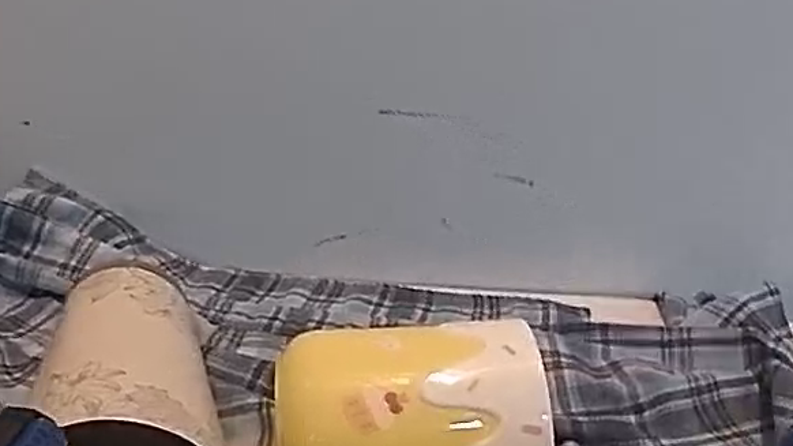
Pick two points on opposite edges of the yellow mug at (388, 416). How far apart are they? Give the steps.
Actual size ≈ 9.5 cm
Opposite edges: (274, 433), (549, 394)
Apparent size = √((549 - 274)² + (433 - 394)²) = 278 px
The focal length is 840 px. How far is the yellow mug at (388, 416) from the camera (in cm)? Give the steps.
Depth = focal length · actual size / apparent size = 840 · 9.5 / 278 = 28.7 cm
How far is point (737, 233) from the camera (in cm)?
53.0
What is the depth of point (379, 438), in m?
0.27
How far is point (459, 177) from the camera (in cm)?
52.8
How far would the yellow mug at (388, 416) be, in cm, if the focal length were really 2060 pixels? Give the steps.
Depth = focal length · actual size / apparent size = 2060 · 9.5 / 278 = 70.4 cm
